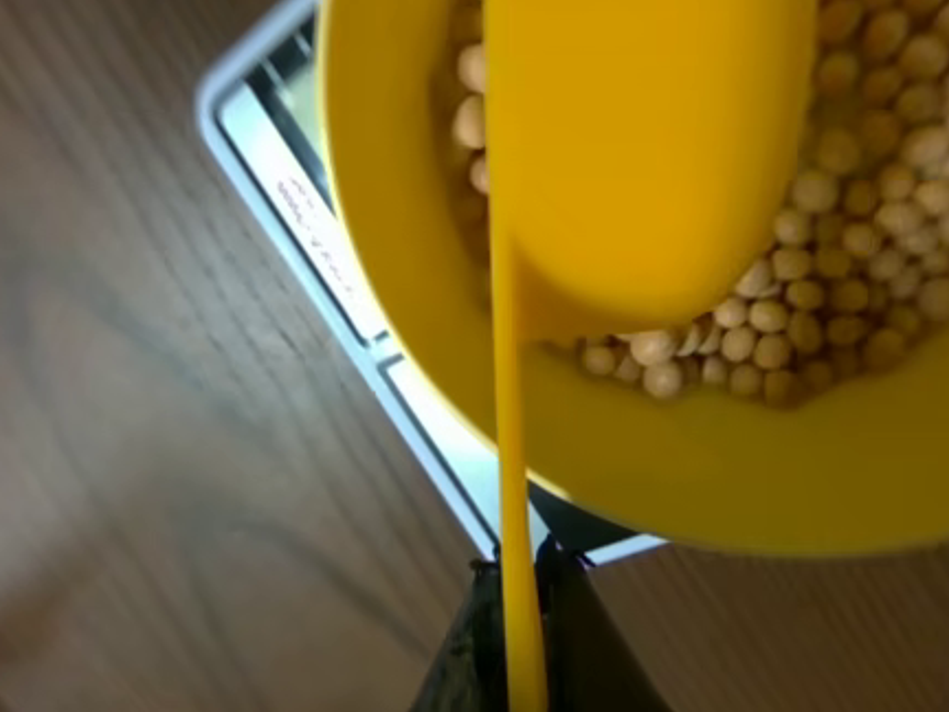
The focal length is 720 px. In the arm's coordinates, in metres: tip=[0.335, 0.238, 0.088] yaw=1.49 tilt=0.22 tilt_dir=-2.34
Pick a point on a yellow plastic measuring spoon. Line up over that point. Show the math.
Yellow plastic measuring spoon: pixel (651, 60)
Going straight down, the gripper lands at: (575, 389)
Gap right in the image ≈ 0.015 m
Gap up in the image ≈ 0.071 m
Image right, in the arm's axes = (cos(yaw), sin(yaw)) = (cos(1.49), sin(1.49)) = (0.081, 0.997)
Image up, in the arm's axes = (-sin(yaw), cos(yaw)) = (-0.997, 0.081)
Move = gap right × image right + gap up × image up = 0.015 × (0.081, 0.997) + 0.071 × (-0.997, 0.081) = (-0.070, 0.021) m
New position = tip + move = (0.335, 0.238) + (-0.070, 0.021) = (0.265, 0.259) m
Length of the move = √((-0.070)² + 0.021²) = 0.073 m
Lined up already (within 0.02 m)? 0.073 ≥ 0.02, so no
